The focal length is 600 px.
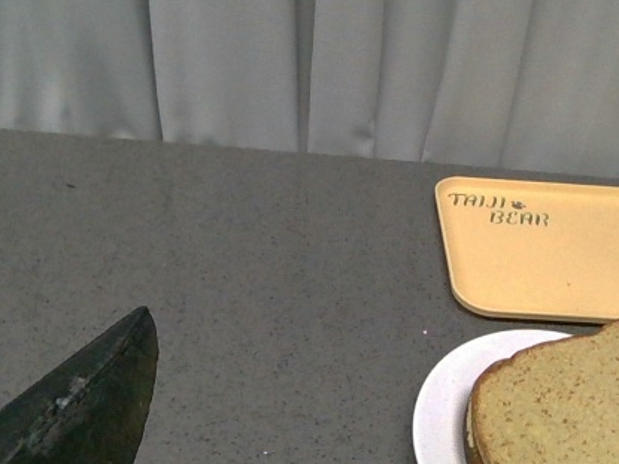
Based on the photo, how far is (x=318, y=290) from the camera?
0.54 meters

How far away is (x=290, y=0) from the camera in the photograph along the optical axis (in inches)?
25.72

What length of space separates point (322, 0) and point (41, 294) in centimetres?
40.5

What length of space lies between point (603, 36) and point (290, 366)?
0.49 m

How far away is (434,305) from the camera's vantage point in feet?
1.72

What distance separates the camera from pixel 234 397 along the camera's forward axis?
1.431 ft

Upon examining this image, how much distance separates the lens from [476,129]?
0.70 m

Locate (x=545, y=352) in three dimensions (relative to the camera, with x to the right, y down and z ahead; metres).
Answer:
(0.155, 0.080, 0.384)

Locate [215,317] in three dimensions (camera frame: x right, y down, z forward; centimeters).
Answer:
(-7.8, 7.1, 50.7)

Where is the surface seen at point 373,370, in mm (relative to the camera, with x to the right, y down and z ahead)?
(50, 107, 459)

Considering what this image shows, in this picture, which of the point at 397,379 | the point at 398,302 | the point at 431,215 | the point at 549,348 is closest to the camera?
the point at 549,348

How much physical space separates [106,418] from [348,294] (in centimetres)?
45.7

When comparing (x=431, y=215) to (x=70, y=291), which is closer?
(x=70, y=291)

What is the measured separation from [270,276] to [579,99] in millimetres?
419

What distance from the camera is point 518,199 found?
0.68 m

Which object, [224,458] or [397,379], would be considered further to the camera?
[397,379]

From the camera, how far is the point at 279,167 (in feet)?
2.38

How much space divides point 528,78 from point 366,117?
0.19m

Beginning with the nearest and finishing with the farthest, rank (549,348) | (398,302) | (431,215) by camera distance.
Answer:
(549,348), (398,302), (431,215)

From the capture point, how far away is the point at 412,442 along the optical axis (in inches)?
15.94

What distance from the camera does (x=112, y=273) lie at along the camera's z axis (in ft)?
1.81

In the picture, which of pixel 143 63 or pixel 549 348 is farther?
pixel 143 63

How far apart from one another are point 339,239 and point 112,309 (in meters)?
0.22
